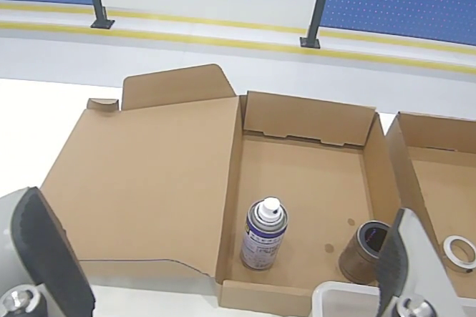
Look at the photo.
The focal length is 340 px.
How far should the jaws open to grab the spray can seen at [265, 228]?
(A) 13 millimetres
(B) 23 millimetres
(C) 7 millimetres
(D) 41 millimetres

(D)

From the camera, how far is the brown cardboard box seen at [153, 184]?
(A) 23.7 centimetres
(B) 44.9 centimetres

(B)

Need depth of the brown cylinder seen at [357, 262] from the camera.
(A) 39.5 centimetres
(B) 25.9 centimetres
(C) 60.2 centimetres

(A)

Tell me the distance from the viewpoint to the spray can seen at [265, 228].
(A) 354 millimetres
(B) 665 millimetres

(A)

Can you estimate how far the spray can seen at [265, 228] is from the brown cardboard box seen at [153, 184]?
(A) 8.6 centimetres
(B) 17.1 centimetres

(B)

